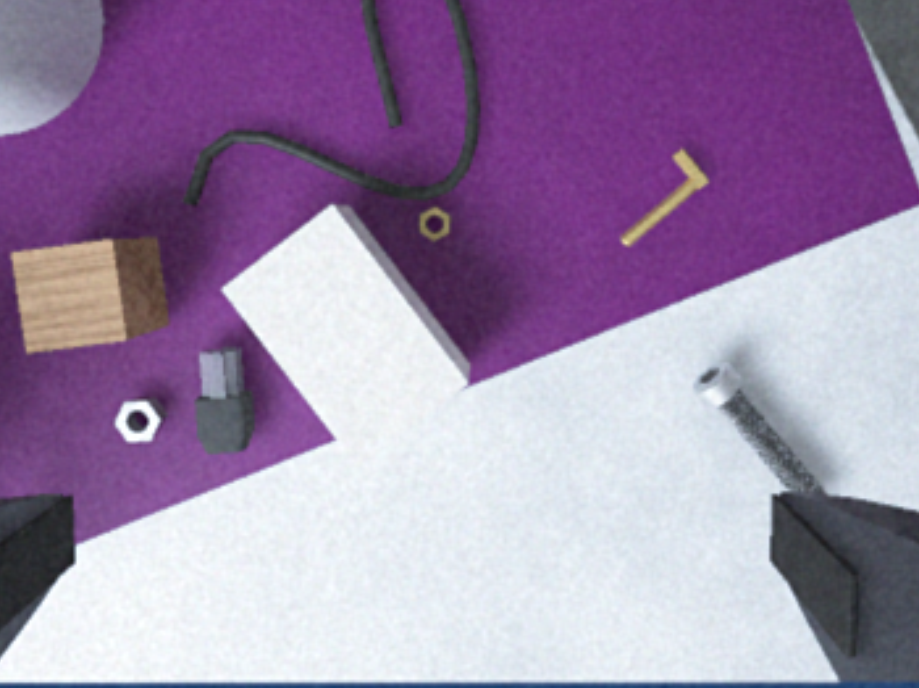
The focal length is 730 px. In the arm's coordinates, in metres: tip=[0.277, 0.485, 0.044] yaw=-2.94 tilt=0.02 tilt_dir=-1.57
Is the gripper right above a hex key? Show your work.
Hex key: at (670, 200)
Going straight down, the gripper lands at: (450, 377)
Gap right in the image ≈ 0.073 m
Gap up in the image ≈ 0.053 m
Image right, in the arm's axes = (cos(yaw), sin(yaw)) = (cos(-2.94), sin(-2.94)) = (-0.980, -0.200)
Image up, in the arm's axes = (-sin(yaw), cos(yaw)) = (0.200, -0.980)
Move = gap right × image right + gap up × image up = 0.073 × (-0.980, -0.200) + 0.053 × (0.200, -0.980) = (-0.061, -0.067) m
Target = tip + move = (0.277, 0.485) + (-0.061, -0.067) = (0.216, 0.418) m
Distance to move = √((-0.061)² + (-0.067)²) = 0.091 m
Lined up (within 0.02 m)? 0.091 ≥ 0.02, so no
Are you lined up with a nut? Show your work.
Nut: at (426, 216)
Going straight down, the gripper lands at: (450, 377)
Gap right in the image ≈ -0.008 m
Gap up in the image ≈ 0.049 m
Image right, in the arm's axes = (cos(yaw), sin(yaw)) = (cos(-2.94), sin(-2.94)) = (-0.980, -0.200)
Image up, in the arm's axes = (-sin(yaw), cos(yaw)) = (0.200, -0.980)
Move = gap right × image right + gap up × image up = -0.008 × (-0.980, -0.200) + 0.049 × (0.200, -0.980) = (0.018, -0.046) m
Target = tip + move = (0.277, 0.485) + (0.018, -0.046) = (0.295, 0.439) m
Distance to move = √(0.018² + (-0.046)²) = 0.049 m
Lined up (within 0.02 m)? 0.049 ≥ 0.02, so no
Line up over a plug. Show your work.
Plug: at (224, 403)
Going straight down, the gripper lands at: (450, 377)
Gap right in the image ≈ -0.075 m
Gap up in the image ≈ -0.012 m
Image right, in the arm's axes = (cos(yaw), sin(yaw)) = (cos(-2.94), sin(-2.94)) = (-0.980, -0.200)
Image up, in the arm's axes = (-sin(yaw), cos(yaw)) = (0.200, -0.980)
Move = gap right × image right + gap up × image up = -0.075 × (-0.980, -0.200) + (-0.012) × (0.200, -0.980) = (0.071, 0.027) m
Target = tip + move = (0.277, 0.485) + (0.071, 0.027) = (0.348, 0.512) m
Distance to move = √(0.071² + 0.027²) = 0.076 m
Already lined up (within 0.02 m)? 0.076 ≥ 0.02, so no
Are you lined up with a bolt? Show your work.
Bolt: at (752, 429)
Going straight down, the gripper lands at: (450, 377)
Gap right in the image ≈ 0.099 m
Gap up in the image ≈ -0.022 m
Image right, in the arm's axes = (cos(yaw), sin(yaw)) = (cos(-2.94), sin(-2.94)) = (-0.980, -0.200)
Image up, in the arm's axes = (-sin(yaw), cos(yaw)) = (0.200, -0.980)
Move = gap right × image right + gap up × image up = 0.099 × (-0.980, -0.200) + (-0.022) × (0.200, -0.980) = (-0.101, 0.002) m
Target = tip + move = (0.277, 0.485) + (-0.101, 0.002) = (0.176, 0.487) m
Distance to move = √((-0.101)² + 0.002²) = 0.101 m
Lined up (within 0.02 m)? 0.101 ≥ 0.02, so no
